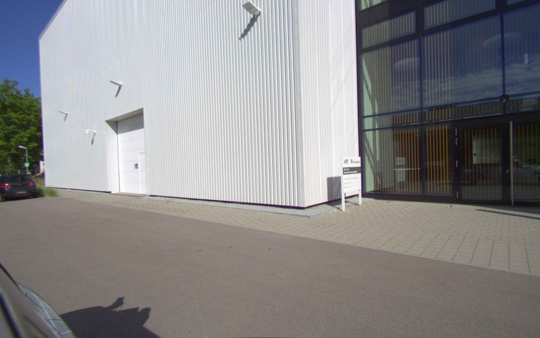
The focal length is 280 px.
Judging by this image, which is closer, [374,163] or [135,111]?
[374,163]

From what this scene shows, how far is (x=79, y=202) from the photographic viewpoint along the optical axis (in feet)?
44.6

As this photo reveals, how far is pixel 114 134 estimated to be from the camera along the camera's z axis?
1755cm

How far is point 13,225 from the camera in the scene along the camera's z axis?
8.34 meters

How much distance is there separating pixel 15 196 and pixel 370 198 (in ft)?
61.4

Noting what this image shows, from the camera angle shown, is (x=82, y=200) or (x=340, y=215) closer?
(x=340, y=215)

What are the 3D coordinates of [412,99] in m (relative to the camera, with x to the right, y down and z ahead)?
(4.95, -2.25, 9.44)

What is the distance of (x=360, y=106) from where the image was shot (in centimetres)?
1056

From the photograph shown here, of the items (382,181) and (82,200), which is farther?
(82,200)

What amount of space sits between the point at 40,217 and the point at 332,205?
32.1ft

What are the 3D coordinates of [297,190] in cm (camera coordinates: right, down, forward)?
(90, 61, 792)

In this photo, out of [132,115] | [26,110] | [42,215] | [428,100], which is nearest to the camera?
[428,100]

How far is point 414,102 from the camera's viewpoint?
9307mm

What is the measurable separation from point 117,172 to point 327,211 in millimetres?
14817

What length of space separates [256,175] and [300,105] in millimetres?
2564

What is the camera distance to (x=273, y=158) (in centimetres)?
848

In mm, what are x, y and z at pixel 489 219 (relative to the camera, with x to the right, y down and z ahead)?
(4910, 1100, 6157)

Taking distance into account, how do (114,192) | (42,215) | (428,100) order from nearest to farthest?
(428,100) → (42,215) → (114,192)

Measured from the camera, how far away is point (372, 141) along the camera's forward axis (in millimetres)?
11579

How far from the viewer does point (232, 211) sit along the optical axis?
8654 mm

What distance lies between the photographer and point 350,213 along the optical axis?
24.8 ft

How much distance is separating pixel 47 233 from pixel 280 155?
6.29 metres

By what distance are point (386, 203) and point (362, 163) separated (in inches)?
61.8
